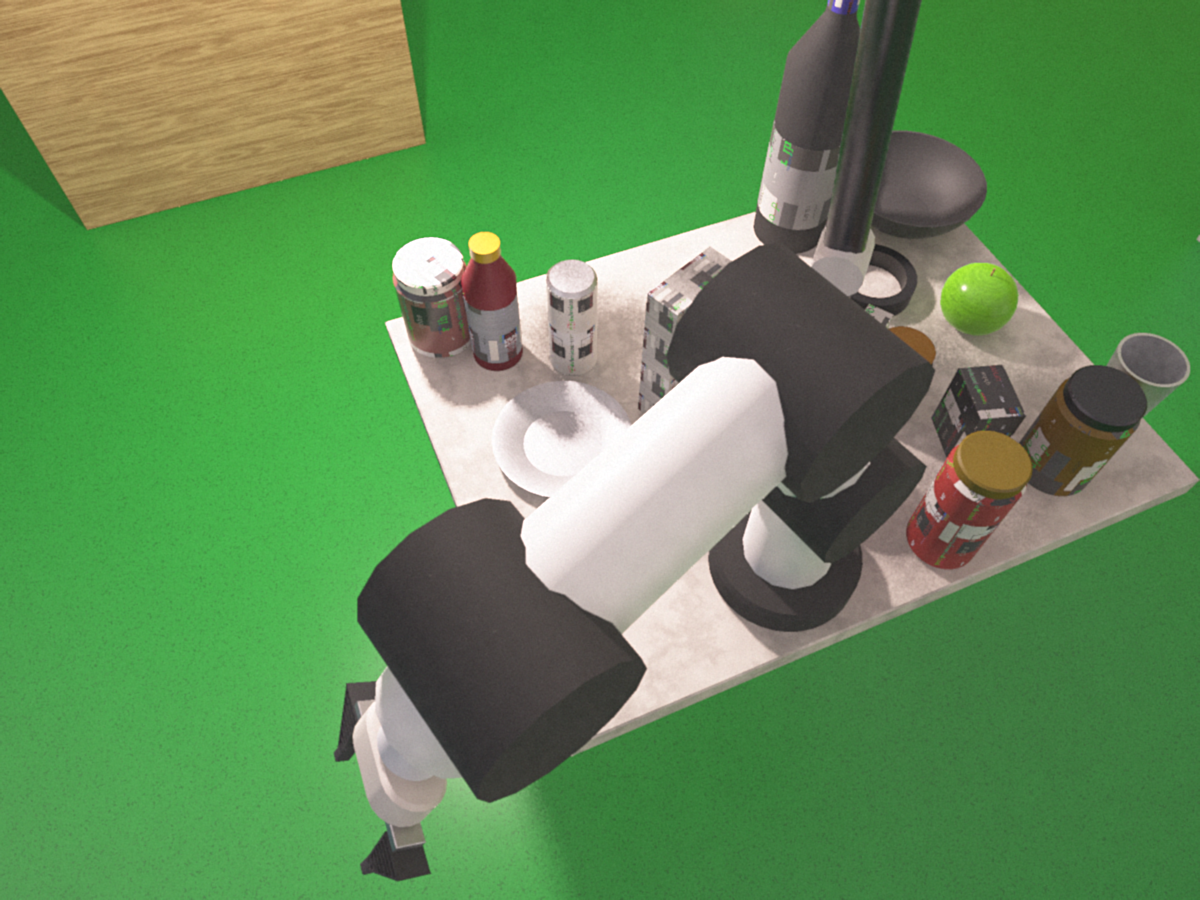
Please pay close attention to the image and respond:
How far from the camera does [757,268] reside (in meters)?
0.536

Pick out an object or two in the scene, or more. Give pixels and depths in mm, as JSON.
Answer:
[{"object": "plate", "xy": [555, 433], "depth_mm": 969}, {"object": "box", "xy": [977, 405], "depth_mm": 891}]

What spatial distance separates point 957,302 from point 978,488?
32.0 centimetres

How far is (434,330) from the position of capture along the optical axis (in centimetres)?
98.3

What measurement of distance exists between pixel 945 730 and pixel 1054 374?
790 millimetres

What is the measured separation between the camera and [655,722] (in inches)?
61.80

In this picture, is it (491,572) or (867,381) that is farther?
(867,381)

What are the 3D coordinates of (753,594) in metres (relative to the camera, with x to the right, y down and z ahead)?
(0.141, 0.133, 0.836)

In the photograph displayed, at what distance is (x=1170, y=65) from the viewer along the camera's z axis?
103.70 inches

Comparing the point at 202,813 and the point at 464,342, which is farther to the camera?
the point at 202,813

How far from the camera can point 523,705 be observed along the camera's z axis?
16.77 inches

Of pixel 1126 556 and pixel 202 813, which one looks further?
pixel 1126 556

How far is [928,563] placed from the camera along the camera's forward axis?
0.886m

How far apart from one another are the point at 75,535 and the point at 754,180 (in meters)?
1.751

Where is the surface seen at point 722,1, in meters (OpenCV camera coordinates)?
(0.375, -1.375, 2.786)

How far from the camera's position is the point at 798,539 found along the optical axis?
2.504 ft

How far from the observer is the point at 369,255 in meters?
2.175

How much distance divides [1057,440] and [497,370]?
0.580 metres
